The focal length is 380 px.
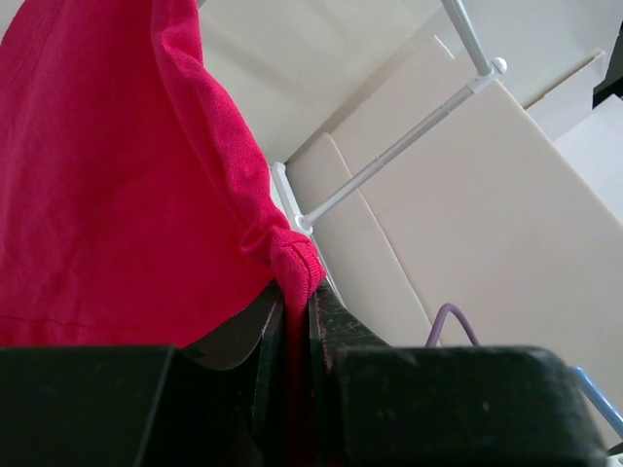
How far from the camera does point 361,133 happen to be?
3.041ft

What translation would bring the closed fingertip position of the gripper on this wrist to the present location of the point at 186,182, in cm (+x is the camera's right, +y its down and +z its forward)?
(-4.9, -4.0, 1.3)

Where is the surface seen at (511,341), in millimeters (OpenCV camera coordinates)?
(370, 193, 709)

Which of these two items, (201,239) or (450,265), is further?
(450,265)

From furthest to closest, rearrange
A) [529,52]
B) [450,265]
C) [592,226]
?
[529,52] > [450,265] > [592,226]

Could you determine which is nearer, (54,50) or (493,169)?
(54,50)

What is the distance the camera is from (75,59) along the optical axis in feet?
0.545

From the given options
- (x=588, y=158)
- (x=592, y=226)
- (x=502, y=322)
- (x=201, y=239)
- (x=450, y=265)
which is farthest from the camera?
(x=588, y=158)

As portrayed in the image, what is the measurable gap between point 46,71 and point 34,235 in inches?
2.97

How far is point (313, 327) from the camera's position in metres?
0.092

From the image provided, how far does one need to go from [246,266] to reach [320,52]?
0.732 meters

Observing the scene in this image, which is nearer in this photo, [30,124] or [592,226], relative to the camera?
[30,124]

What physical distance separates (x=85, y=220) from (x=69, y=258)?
0.020m

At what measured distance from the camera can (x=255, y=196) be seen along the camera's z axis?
0.127m

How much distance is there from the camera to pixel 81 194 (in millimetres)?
175

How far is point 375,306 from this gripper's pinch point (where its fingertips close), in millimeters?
753

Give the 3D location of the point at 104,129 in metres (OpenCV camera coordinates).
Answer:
(-0.095, -0.049, 0.171)

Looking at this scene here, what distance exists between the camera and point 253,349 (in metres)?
0.075

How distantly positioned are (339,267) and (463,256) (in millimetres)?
296

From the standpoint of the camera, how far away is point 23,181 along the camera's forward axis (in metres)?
0.183

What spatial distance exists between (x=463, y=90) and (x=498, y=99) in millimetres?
154

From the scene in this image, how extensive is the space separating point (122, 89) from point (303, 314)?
0.442 ft

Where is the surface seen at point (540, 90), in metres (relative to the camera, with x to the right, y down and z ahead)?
(0.792, -0.518, 1.318)

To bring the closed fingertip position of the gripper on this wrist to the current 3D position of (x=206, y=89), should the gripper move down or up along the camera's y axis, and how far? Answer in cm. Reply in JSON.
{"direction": "up", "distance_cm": 7.0}

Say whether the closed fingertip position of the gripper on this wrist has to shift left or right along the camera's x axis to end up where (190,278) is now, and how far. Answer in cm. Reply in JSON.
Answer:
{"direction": "left", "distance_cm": 4.7}

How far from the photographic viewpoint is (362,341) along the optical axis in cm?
8.1

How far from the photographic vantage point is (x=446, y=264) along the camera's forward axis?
790 millimetres
